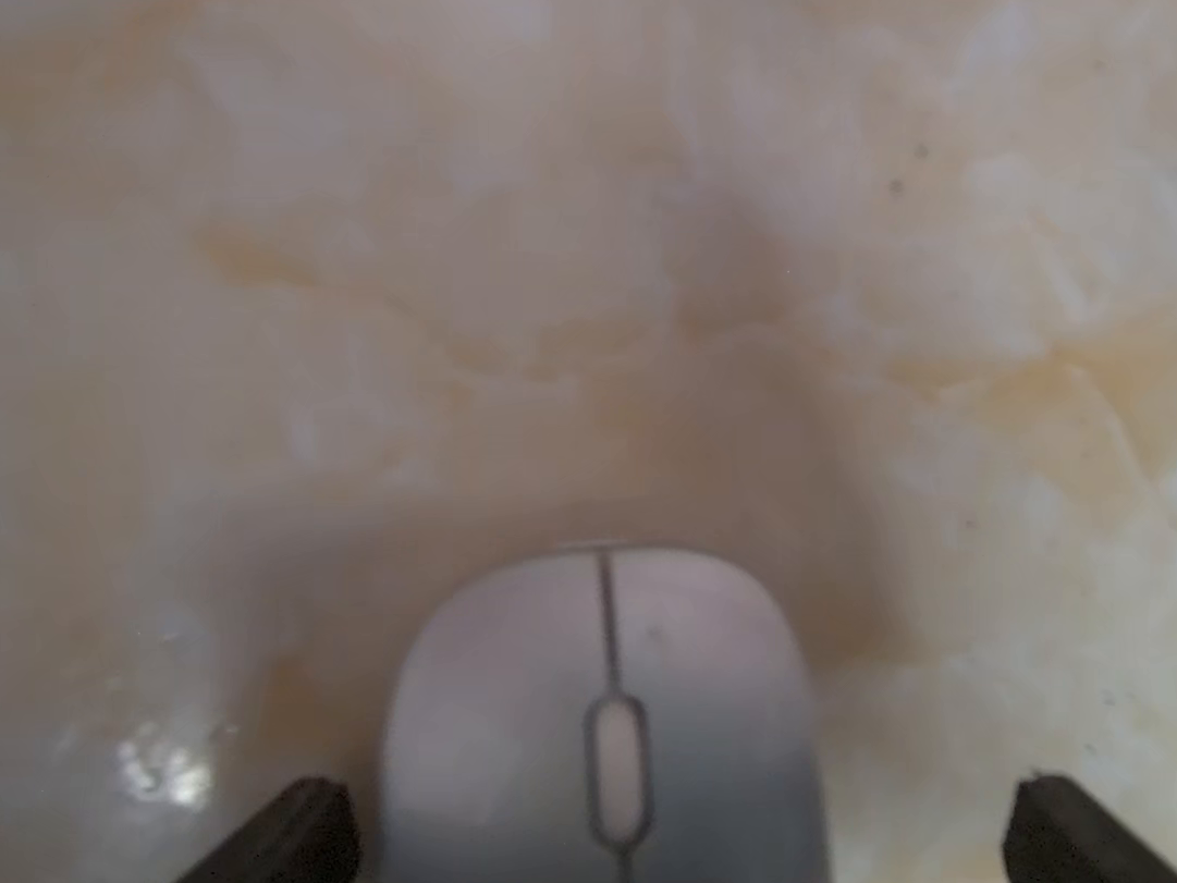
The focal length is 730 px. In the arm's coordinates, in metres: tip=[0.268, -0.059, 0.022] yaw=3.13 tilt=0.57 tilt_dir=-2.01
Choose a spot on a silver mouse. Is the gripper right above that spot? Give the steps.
Silver mouse: pixel (601, 783)
Where the gripper would land: (670, 821)
Offset right in the picture ≈ -0.010 m
Offset up in the picture ≈ 0.008 m
Picture right, in the arm's axes = (cos(yaw), sin(yaw)) = (cos(3.13), sin(3.13)) = (-1.000, 0.012)
Picture up, in the arm's axes = (-sin(yaw), cos(yaw)) = (-0.012, -1.000)
Move = offset right × picture right + offset up × picture up = -0.010 × (-1.000, 0.012) + 0.008 × (-0.012, -1.000) = (0.010, -0.008) m
New position = tip + move = (0.268, -0.059) + (0.010, -0.008) = (0.278, -0.067) m
Length of the move = √(0.010² + (-0.008)²) = 0.013 m
Lined up (within 0.02 m)? 0.013 < 0.02, so yes
